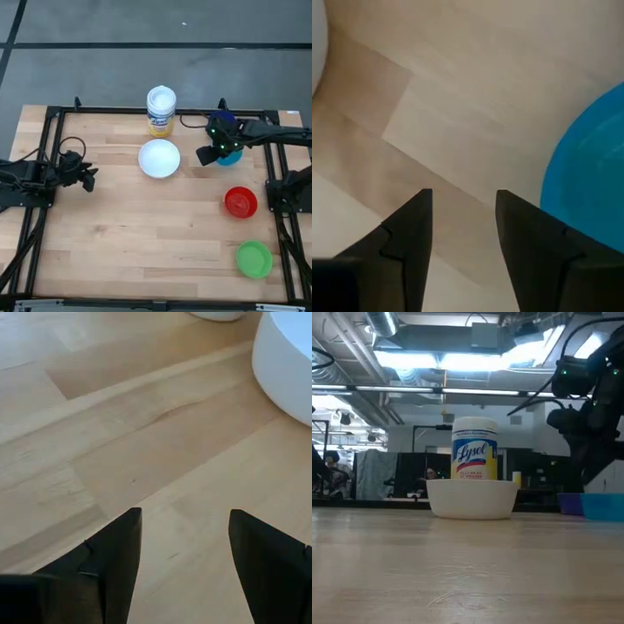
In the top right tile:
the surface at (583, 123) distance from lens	16.1 cm
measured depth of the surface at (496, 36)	16.5 cm
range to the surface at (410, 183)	18.3 cm
